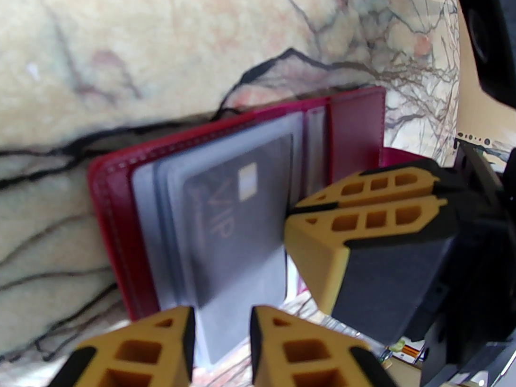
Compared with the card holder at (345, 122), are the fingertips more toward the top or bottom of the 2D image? bottom
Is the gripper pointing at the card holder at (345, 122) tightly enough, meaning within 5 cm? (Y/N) N
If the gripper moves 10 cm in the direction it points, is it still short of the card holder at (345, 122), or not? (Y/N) N
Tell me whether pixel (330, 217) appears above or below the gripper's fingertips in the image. above
